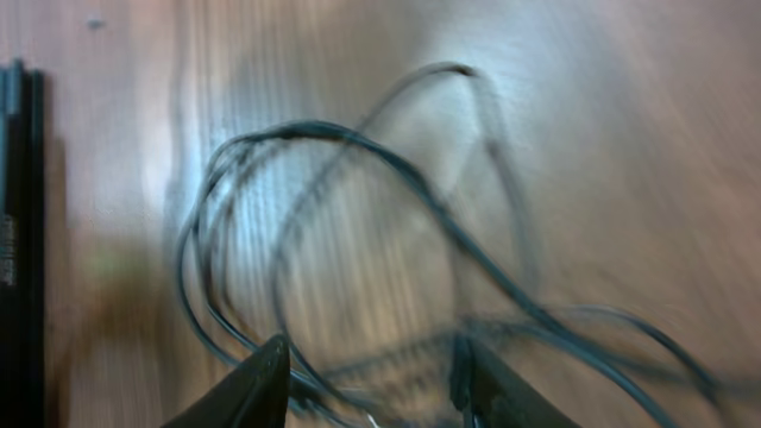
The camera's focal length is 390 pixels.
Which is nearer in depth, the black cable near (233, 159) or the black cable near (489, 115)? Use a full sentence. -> Of the black cable near (233, 159) and the black cable near (489, 115), the camera is closer to the black cable near (489, 115).
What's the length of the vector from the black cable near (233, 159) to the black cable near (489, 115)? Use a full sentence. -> As the crow flies, the black cable near (233, 159) to the black cable near (489, 115) is 0.15m.
